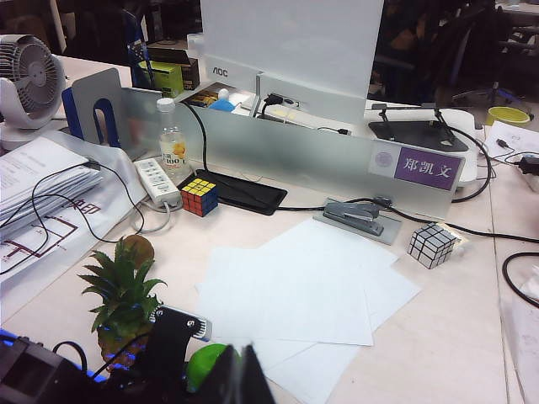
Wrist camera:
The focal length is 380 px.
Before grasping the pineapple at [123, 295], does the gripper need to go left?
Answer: yes
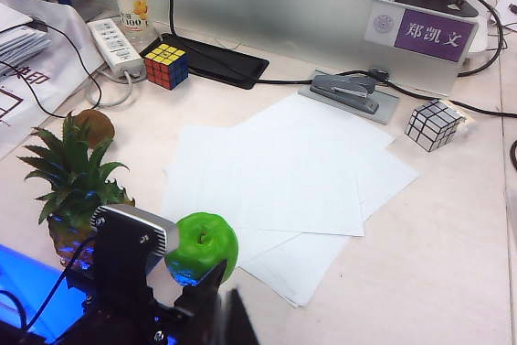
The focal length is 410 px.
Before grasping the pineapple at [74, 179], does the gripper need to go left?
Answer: yes
